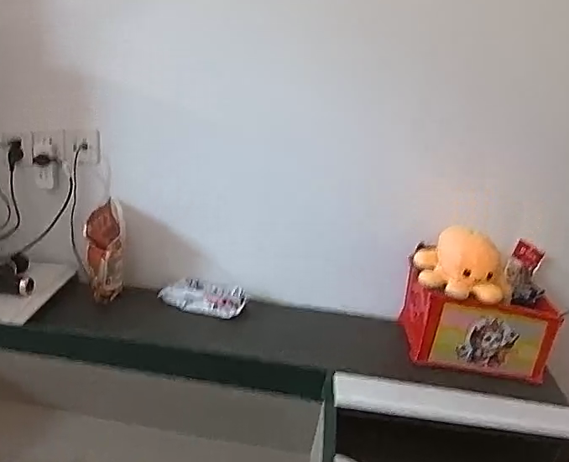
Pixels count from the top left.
Prompt: Work out how far the spot at pixel (430, 376) is from the camera's viewpoint.
(A) 63.1 inches
(B) 38.8 inches
Response: (B)

Prompt: What is the depth value of the spot at pixel (49, 74)?
(A) 20.3 inches
(B) 9.6 inches
(C) 43.0 inches
(D) 4.5 inches
Response: (C)

Prompt: Length of the straight line joining the spot at pixel (341, 286) and the spot at pixel (247, 329)?
(A) 6.4 inches
(B) 3.9 inches
(C) 10.5 inches
Response: (C)

Prompt: Does the spot at pixel (247, 329) fall at a range of less than 30 inches from the camera?
(A) Yes
(B) No
Response: (B)

Prompt: Depth estimate for the spot at pixel (441, 53), please.
(A) 42.5 inches
(B) 64.5 inches
Response: (A)

